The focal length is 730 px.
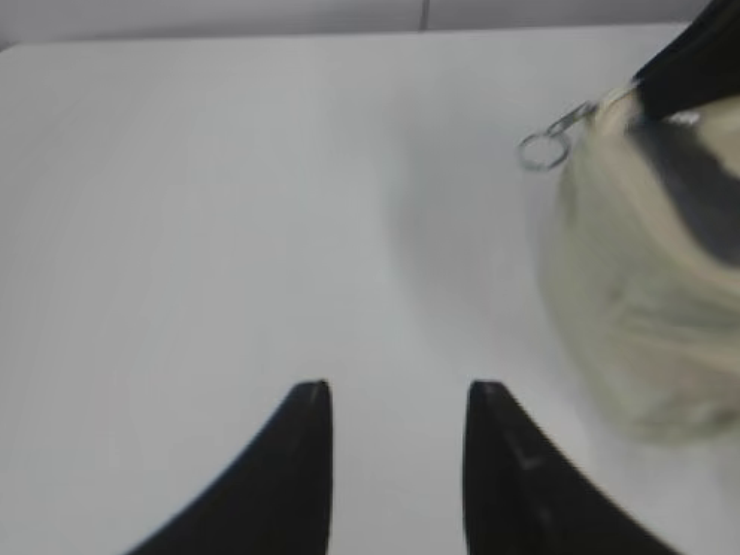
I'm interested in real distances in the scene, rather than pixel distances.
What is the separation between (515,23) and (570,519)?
0.584 metres

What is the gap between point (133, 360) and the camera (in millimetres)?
388

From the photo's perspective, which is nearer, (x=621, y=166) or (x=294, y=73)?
(x=621, y=166)

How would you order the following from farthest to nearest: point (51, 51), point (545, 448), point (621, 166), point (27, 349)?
point (51, 51) → point (27, 349) → point (621, 166) → point (545, 448)

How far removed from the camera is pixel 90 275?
42.3cm

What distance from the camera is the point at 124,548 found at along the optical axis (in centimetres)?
33.1

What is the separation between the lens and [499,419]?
0.102 meters

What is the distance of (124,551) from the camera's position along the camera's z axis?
1.083 feet

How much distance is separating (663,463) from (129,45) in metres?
0.466

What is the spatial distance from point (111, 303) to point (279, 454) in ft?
1.127

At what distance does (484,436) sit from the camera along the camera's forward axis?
3.94 inches

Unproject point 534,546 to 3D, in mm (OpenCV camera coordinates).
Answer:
(16, 27, 75)

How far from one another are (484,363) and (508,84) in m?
0.238

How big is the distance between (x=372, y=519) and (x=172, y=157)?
0.271m

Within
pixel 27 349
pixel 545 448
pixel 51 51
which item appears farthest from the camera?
pixel 51 51

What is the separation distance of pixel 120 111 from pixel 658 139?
14.58 inches

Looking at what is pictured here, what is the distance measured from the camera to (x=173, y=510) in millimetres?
341

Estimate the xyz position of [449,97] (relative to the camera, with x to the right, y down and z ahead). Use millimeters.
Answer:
(57, -129, 518)

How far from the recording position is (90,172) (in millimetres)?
474

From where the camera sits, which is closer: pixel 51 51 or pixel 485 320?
pixel 485 320

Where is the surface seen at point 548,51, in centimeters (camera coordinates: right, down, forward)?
(13.7, -17.4, 55.2)

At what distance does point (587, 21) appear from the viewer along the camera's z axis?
60.8cm

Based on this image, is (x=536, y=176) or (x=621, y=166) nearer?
(x=621, y=166)
